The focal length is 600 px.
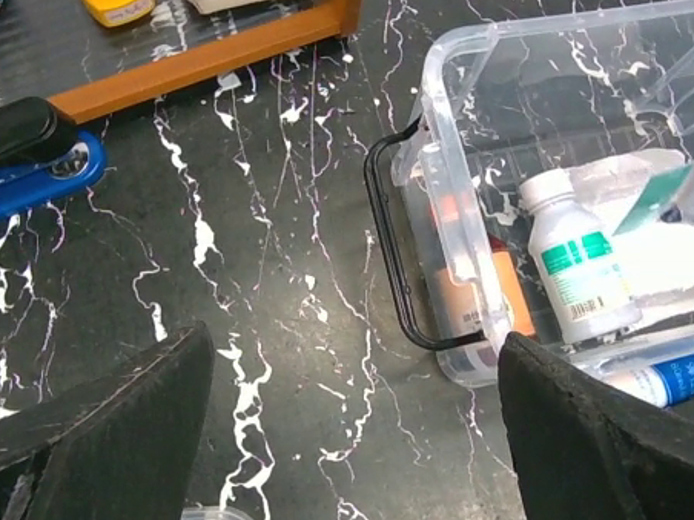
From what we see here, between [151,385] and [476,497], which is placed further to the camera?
[476,497]

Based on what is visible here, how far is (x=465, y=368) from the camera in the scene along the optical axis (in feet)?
1.09

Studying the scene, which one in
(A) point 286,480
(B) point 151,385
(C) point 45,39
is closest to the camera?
(B) point 151,385

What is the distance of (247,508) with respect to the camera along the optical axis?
32.9 centimetres

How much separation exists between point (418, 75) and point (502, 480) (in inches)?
10.28

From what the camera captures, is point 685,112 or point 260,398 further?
point 685,112

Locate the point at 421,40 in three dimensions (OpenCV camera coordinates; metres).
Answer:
(0.051, -0.149, 0.409)

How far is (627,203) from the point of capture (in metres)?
0.38

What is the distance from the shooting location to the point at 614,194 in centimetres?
38.9

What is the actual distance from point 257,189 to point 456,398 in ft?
0.57

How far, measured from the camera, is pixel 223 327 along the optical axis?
35.2cm

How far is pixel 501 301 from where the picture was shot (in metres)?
0.24

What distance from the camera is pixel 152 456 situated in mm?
110

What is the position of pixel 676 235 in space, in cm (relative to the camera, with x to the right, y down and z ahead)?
(20.7, -1.5, 37.3)

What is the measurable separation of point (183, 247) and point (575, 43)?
24.1 cm

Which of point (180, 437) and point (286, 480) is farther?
point (286, 480)

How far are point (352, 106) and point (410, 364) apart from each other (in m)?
0.17

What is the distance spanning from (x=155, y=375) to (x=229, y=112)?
0.30 m

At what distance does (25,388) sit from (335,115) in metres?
0.24

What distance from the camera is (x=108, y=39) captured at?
15.25 inches

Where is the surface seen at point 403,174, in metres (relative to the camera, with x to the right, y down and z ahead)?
(0.033, -0.051, 0.358)

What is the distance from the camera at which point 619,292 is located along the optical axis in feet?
1.08

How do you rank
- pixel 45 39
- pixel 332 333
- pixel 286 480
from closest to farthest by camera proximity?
pixel 286 480, pixel 332 333, pixel 45 39
